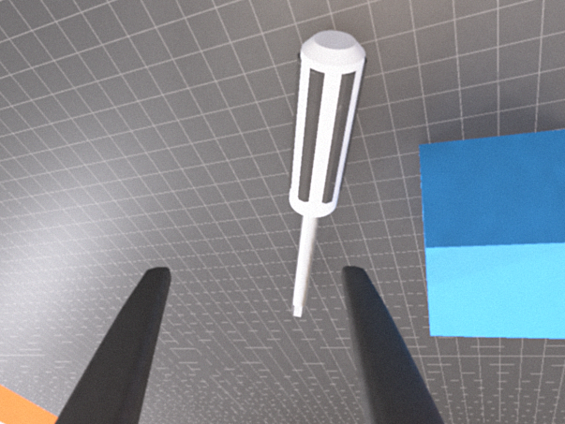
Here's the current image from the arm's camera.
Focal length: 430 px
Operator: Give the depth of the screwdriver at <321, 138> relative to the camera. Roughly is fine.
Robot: 13 centimeters
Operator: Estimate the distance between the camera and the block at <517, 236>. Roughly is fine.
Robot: 11 centimeters
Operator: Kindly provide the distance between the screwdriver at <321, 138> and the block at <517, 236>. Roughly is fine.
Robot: 6 centimeters
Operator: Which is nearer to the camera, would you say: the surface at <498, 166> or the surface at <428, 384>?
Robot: the surface at <498, 166>
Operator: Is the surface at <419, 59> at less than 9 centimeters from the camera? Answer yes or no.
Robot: no
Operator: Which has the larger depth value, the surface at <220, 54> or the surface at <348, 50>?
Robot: the surface at <220, 54>
